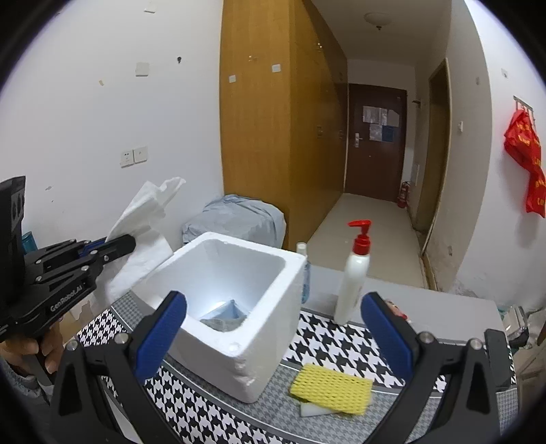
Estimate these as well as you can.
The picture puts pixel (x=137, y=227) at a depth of 17 centimetres.
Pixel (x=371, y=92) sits 266 centimetres from the camera.
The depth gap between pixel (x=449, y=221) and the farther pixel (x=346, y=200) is 204 centimetres.
